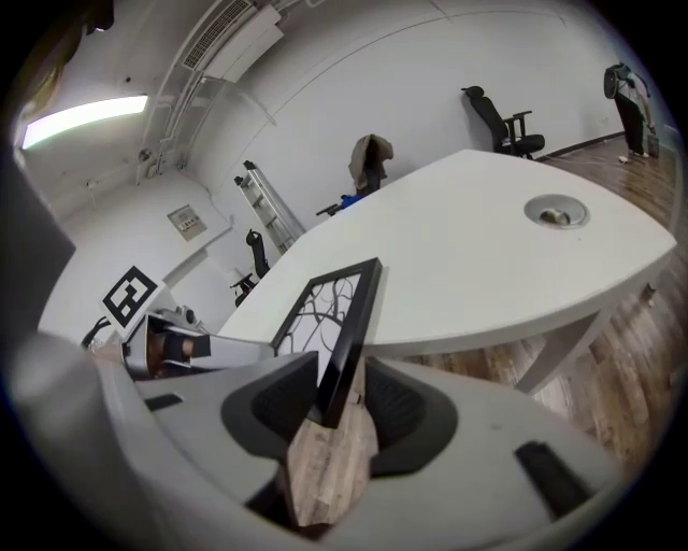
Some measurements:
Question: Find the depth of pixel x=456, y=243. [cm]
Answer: 15.0cm

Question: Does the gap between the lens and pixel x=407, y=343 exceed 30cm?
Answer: no

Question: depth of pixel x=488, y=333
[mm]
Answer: 80mm

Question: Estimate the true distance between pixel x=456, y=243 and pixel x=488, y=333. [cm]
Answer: 10.3cm

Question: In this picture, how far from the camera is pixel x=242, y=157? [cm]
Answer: 189.0cm

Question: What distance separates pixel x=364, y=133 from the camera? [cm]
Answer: 156.3cm

